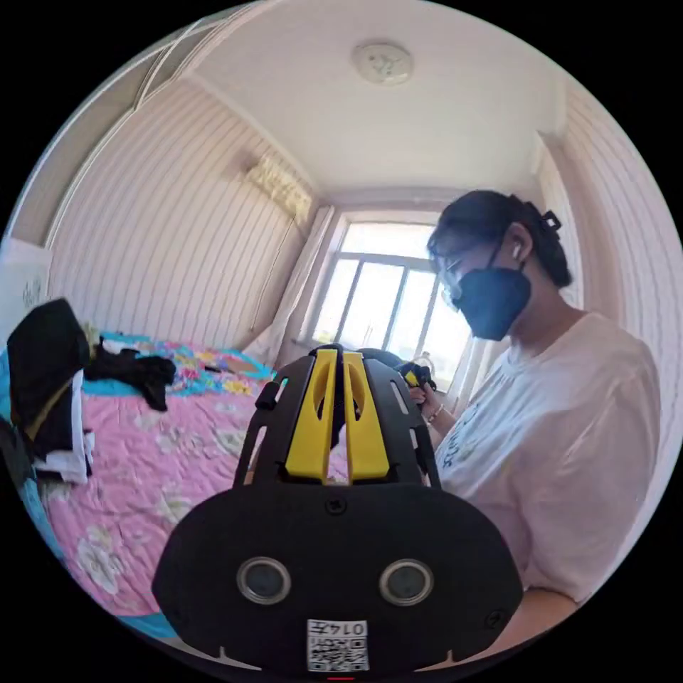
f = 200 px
Prompt: How far into the scene is the surface at (307, 263), counting from the camera?
Response: ~2.48 m.

Prompt: Could you figure out which of the surface at (231, 352) and the surface at (336, 242) is farther away?
Response: The surface at (336, 242).

Prompt: What's the distance from my viewpoint to the surface at (408, 289)?
Response: ~2.14 m.

Prompt: How far away from the viewer does the surface at (401, 273) sit?
Response: ~2.20 m.

Prompt: Please tell me the depth of the surface at (359, 275) as seen from the camera.
Response: ~2.45 m.

Prompt: Checking: how far is the surface at (370, 198) from my camera right now?
Response: ~2.21 m.

